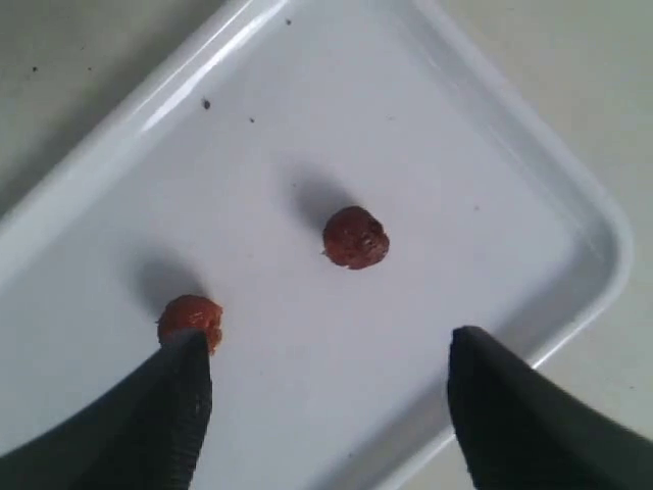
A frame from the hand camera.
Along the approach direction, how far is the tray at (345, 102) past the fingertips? Something like 12.0 cm.
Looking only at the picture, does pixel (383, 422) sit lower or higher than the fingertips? Pixel (383, 422) is lower in the picture.
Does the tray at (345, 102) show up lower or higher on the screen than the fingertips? In the 2D image, the tray at (345, 102) appears higher than the fingertips.
